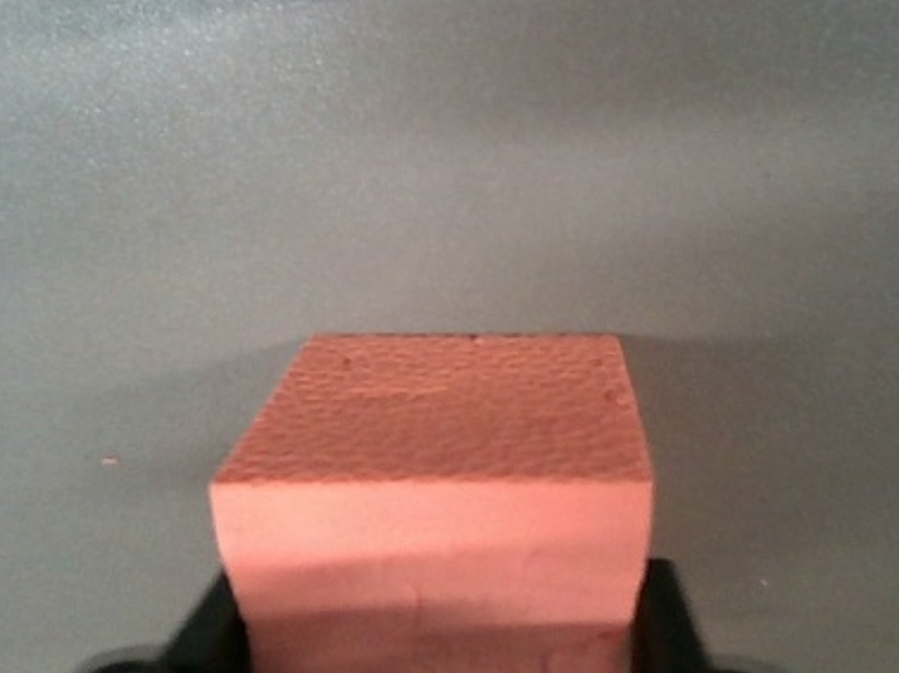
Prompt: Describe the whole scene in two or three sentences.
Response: A reddish-orange block with a textured top face is seen close up at the bottom of the view, with dark, blurry gripper parts on either side of it. Behind it is a plain grey surface with soft shadows and a few tiny specks.

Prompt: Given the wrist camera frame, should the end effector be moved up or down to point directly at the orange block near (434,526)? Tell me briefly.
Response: Up, in the camera frame.

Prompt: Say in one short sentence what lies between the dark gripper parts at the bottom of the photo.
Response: A reddish-orange block is between the dark gripper parts.

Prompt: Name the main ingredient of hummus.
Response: Chickpeas

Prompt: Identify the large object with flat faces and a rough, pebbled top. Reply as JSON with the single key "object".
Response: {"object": "block"}

